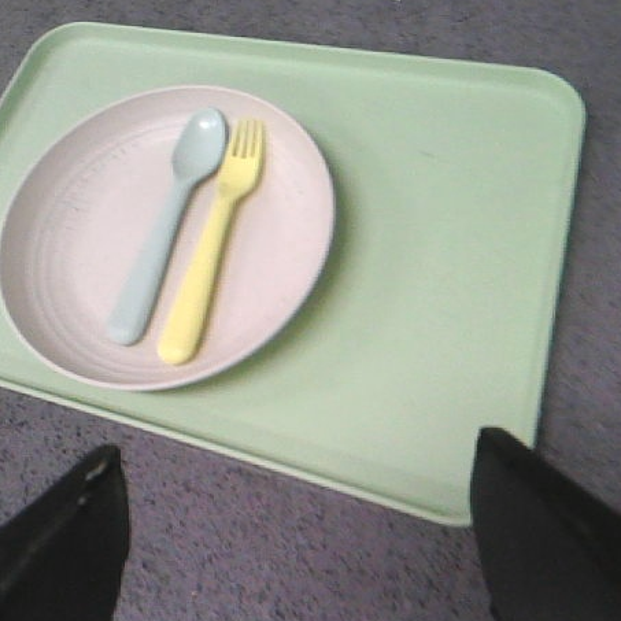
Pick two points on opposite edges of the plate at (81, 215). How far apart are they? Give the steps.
True size ≈ 19.7 cm
Edge pixels: (16, 328), (317, 148)
Size in pixels = √((317 - 16)² + (328 - 148)²) = 351 px
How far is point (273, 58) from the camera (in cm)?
46.1
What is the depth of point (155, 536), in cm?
33.3
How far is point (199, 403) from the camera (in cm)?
35.8
